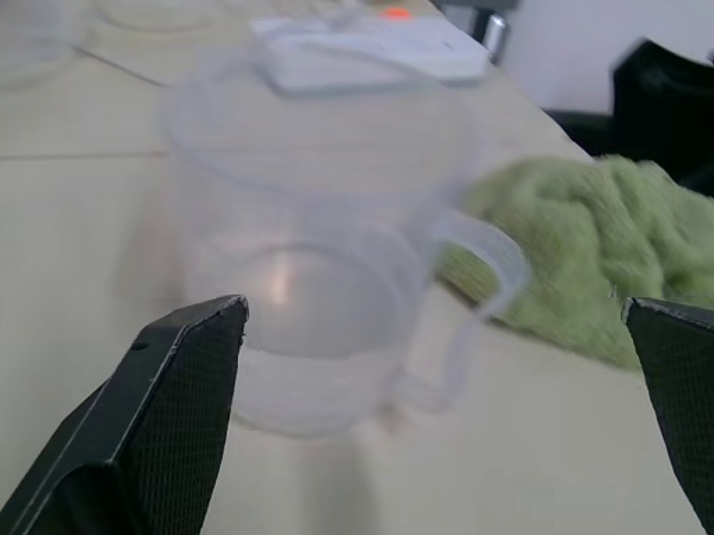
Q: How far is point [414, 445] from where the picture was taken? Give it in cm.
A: About 19.5 centimetres
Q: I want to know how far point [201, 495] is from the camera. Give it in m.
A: About 0.076 metres
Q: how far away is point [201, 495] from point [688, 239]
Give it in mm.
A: About 246 millimetres
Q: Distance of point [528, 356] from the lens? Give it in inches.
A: About 9.3 inches
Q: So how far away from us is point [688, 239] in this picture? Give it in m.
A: About 0.247 metres
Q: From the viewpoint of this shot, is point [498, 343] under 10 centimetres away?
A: No
